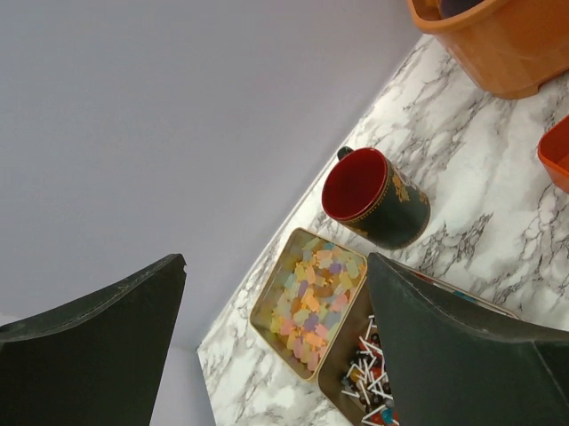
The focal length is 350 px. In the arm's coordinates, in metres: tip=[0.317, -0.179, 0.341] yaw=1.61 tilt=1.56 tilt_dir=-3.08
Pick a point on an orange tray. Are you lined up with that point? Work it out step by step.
Orange tray: at (554, 144)
Where the gripper would land if it went straight down: (523, 386)
Error right in the picture ≈ 0.125 m
Error up in the picture ≈ 0.204 m
Picture right, in the arm's axes = (cos(yaw), sin(yaw)) = (cos(1.61), sin(1.61)) = (-0.039, 0.999)
Picture up, in the arm's axes = (-sin(yaw), cos(yaw)) = (-0.999, -0.039)
Move = error right × picture right + error up × picture up = 0.125 × (-0.039, 0.999) + 0.204 × (-0.999, -0.039) = (-0.209, 0.117) m
Target = tip + move = (0.317, -0.179) + (-0.209, 0.117) = (0.108, -0.062) m
Distance to move = √((-0.209)² + 0.117²) = 0.240 m
Lined up (within 0.02 m)? 0.240 ≥ 0.02, so no
